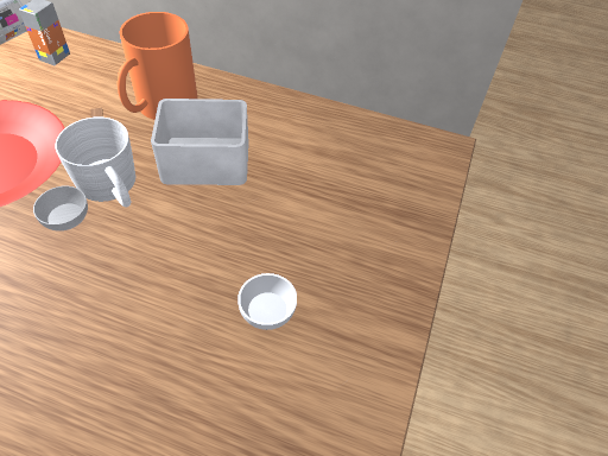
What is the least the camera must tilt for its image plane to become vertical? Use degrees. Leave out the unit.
52
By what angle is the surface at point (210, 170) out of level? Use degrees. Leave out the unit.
90
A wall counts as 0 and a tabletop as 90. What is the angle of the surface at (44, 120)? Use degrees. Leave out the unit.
60
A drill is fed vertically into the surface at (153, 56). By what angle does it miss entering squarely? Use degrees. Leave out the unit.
89
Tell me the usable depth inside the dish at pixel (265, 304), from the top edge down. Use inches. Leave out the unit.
0.9
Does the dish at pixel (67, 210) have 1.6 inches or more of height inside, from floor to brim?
No
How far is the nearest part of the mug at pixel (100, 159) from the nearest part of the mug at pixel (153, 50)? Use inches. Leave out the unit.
1.8
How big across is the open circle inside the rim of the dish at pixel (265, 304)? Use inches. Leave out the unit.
2.2
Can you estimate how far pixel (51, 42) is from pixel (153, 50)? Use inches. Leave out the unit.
9.0
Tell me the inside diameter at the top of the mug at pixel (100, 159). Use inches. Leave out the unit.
3.0
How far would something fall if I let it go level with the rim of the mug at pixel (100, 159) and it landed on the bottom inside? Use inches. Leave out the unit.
2.5
